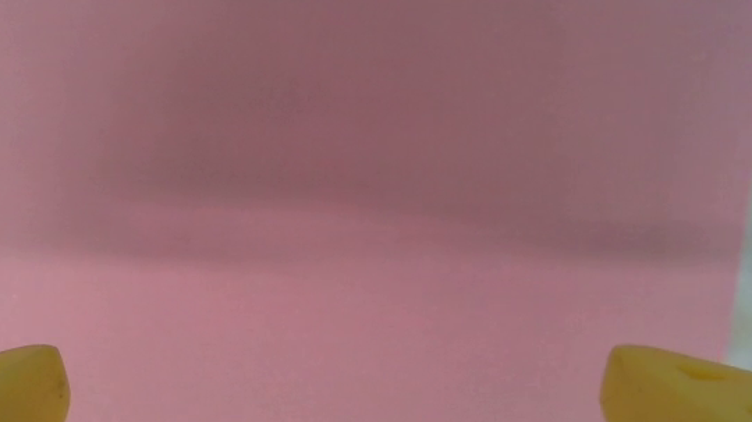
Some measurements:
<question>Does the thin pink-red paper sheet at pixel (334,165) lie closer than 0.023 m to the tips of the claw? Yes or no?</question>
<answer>no</answer>
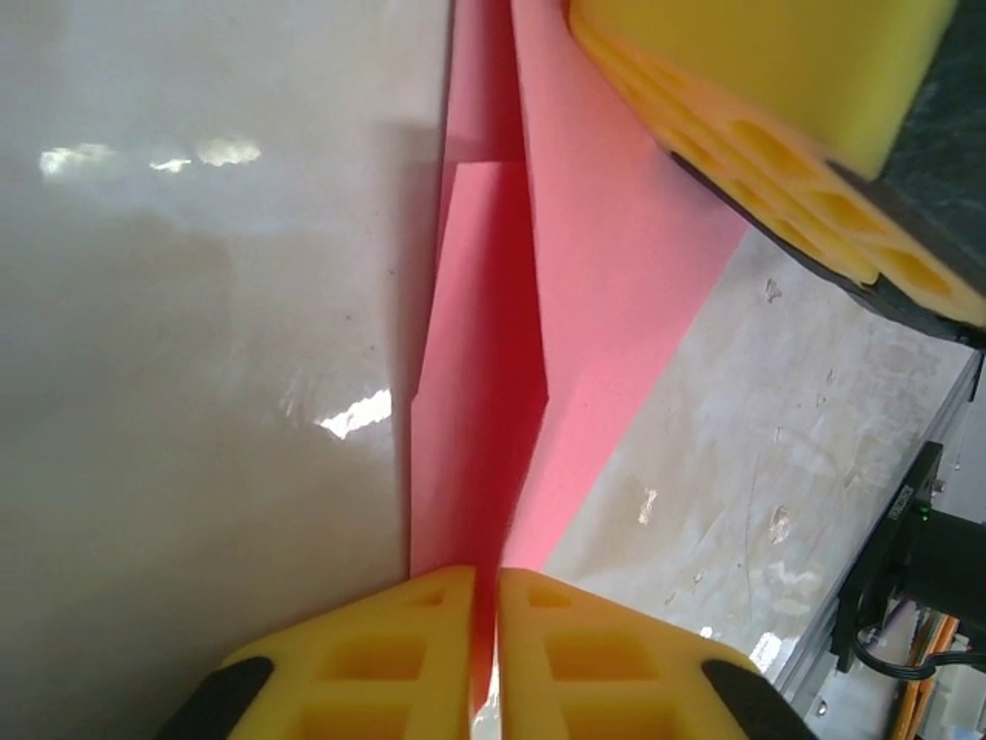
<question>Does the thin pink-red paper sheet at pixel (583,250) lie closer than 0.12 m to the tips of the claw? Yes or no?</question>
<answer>yes</answer>
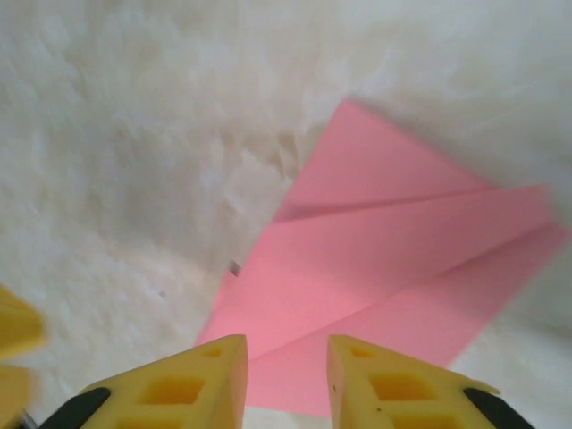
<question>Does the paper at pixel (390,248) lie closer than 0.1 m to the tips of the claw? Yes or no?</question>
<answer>yes</answer>
